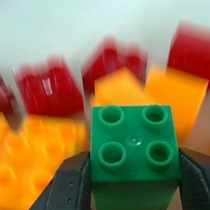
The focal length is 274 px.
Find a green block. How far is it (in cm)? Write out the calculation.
Location: (133, 154)
Edges: (90, 159), (178, 156)
Size in the image = √((178 − 90)² + (159 − 156)²) = 88 px
Actual size ≈ 2.9 cm
Depth = focal length × actual size / size in the image = 274 × 2.9 / 88 = 9.0 cm
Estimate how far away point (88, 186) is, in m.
0.084
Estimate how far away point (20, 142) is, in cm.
11.5
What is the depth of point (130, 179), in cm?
8.6
